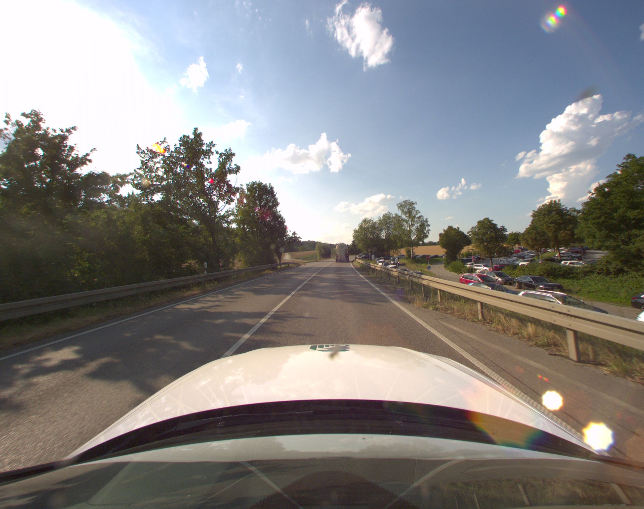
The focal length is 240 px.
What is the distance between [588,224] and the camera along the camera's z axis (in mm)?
25324

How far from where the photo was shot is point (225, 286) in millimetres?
12722

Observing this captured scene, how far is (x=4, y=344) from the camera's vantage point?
14.4ft

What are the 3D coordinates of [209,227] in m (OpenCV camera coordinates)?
(-9.03, -1.95, 18.58)

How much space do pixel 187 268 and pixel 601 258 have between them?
40.0 m

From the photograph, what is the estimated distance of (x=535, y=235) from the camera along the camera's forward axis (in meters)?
43.0

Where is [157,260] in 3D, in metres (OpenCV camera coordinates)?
(-9.80, 0.44, 13.95)

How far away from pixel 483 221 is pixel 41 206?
44.3 meters

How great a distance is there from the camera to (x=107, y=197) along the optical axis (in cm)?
946

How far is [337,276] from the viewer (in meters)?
16.4

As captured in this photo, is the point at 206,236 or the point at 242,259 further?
the point at 242,259

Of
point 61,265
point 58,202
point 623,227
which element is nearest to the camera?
point 61,265

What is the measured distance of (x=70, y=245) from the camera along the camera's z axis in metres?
9.21

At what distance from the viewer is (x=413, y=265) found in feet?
167

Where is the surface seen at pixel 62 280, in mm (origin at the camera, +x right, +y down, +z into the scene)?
(-8377, 878, 7662)

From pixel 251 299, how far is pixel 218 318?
2.57 meters

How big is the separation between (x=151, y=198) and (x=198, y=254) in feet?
15.1

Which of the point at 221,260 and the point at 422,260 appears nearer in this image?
the point at 221,260

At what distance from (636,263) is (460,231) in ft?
157

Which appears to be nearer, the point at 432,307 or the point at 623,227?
the point at 432,307

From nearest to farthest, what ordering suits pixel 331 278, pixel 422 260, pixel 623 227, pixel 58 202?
pixel 58 202 < pixel 331 278 < pixel 623 227 < pixel 422 260

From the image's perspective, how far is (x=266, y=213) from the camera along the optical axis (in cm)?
3173

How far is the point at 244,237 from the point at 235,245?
1.41 meters
